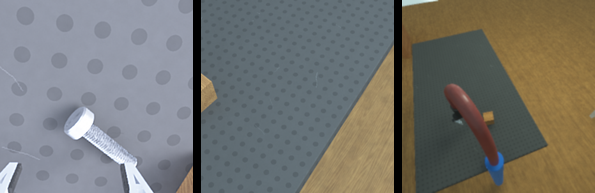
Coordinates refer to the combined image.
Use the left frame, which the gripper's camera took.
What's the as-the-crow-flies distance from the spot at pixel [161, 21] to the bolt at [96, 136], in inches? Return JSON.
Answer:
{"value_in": 2.9}
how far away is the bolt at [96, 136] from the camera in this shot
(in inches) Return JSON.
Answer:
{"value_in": 5.6}
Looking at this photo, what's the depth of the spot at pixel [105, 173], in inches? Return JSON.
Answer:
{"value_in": 6.7}
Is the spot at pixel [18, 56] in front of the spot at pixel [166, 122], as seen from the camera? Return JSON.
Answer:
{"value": true}
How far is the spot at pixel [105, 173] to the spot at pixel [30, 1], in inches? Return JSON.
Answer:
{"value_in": 4.7}
